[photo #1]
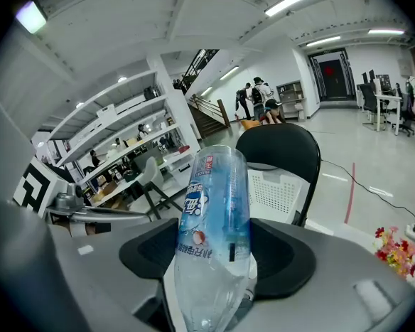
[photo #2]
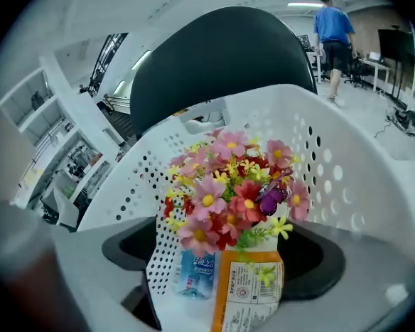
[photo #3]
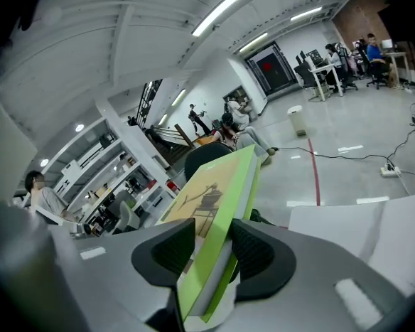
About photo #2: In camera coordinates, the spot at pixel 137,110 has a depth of 25.8 cm.
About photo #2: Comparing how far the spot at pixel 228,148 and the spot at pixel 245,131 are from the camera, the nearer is the spot at pixel 228,148.
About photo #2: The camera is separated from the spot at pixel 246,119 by 13.7 cm.
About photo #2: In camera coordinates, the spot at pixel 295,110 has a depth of 8.7 cm.
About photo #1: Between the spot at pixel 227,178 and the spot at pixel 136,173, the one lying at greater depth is the spot at pixel 136,173.
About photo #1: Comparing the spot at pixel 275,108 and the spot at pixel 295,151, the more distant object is the spot at pixel 275,108.
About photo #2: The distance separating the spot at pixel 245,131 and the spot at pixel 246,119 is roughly 2.0 cm.
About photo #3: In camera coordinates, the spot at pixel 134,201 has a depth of 132.5 cm.
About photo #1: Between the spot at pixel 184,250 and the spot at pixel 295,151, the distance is 43.4 cm.
